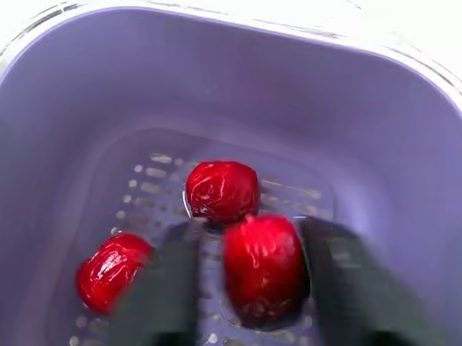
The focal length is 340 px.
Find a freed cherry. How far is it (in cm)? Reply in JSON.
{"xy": [109, 271], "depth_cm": 12.5}
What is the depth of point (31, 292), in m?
0.135
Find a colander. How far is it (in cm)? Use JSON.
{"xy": [77, 153], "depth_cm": 15.1}
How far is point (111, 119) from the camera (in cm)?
15.6
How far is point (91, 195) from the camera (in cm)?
15.5
